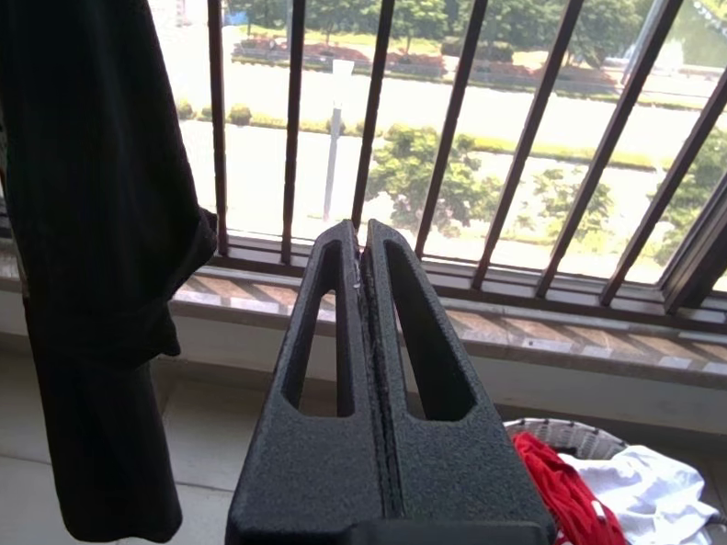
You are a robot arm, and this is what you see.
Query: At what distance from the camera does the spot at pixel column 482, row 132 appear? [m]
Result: 1.067 m
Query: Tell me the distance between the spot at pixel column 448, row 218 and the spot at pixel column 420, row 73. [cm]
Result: 31.5 cm
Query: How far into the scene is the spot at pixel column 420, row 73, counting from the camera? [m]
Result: 0.997 m
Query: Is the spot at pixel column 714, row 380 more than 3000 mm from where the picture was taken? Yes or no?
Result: no
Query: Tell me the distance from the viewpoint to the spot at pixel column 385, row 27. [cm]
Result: 93.2 cm
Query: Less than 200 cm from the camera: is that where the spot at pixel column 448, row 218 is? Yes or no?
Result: yes
